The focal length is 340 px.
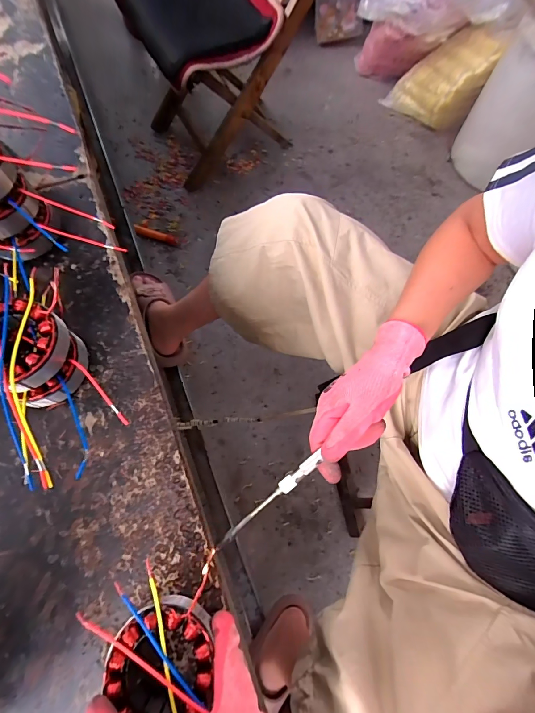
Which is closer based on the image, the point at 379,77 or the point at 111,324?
the point at 111,324

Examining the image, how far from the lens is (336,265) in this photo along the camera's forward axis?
1.595 ft

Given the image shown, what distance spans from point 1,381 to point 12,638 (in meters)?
0.225

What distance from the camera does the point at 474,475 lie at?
356 mm

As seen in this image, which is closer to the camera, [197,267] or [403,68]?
[197,267]

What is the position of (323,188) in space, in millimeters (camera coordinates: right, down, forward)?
(189, -571, 1163)

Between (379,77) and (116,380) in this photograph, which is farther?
(379,77)

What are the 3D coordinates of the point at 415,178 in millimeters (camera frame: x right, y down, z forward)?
(512, -618, 1185)

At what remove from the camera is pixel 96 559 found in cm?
32.1

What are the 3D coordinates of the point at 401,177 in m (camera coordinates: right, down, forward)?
(0.462, -0.616, 1.176)

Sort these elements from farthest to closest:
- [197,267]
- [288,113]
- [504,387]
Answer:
[288,113], [197,267], [504,387]

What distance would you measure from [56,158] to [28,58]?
0.214 meters

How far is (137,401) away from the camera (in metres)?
0.372

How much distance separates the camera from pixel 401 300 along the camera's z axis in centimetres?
37.1

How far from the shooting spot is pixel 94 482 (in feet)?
1.129

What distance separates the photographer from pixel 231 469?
878mm

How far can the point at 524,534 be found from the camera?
1.013ft

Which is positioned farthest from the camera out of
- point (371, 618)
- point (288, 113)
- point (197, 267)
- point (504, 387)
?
point (288, 113)

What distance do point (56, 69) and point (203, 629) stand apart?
2.551ft

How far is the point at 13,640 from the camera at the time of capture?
29.8cm

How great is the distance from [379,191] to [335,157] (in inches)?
7.74

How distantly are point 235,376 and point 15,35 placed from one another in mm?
781

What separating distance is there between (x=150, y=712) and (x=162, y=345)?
590 mm
